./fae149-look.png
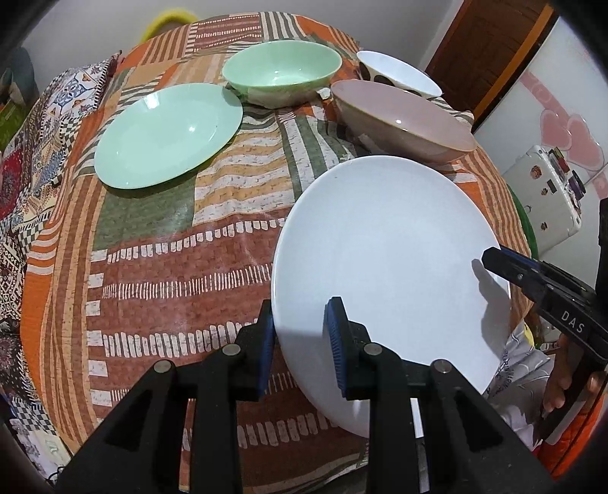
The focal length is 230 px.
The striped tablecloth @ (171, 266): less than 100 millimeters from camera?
no

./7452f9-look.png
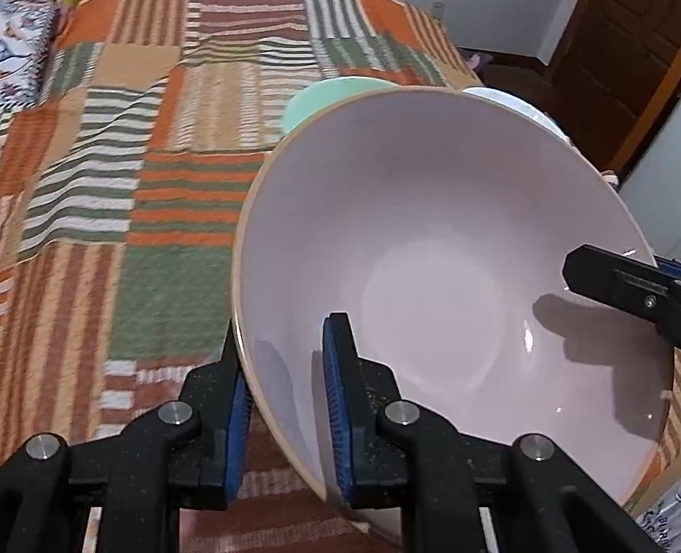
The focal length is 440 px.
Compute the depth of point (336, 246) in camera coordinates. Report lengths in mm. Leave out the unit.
150

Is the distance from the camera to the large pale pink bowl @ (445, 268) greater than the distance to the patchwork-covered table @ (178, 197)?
no

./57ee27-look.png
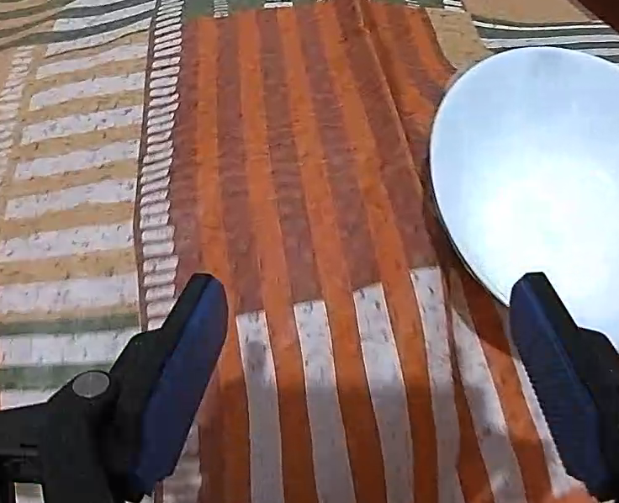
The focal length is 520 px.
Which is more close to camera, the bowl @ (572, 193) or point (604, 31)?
bowl @ (572, 193)

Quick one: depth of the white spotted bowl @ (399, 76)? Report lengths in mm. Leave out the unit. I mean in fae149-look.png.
301

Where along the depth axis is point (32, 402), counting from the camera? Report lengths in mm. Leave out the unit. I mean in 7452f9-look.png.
222

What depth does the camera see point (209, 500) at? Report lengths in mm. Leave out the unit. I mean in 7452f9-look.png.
69

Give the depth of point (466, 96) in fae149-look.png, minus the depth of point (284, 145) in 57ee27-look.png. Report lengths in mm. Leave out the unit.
1052

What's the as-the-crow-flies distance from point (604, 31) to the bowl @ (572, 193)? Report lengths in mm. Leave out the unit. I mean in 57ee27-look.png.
191

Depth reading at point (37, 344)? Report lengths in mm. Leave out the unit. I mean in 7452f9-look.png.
248

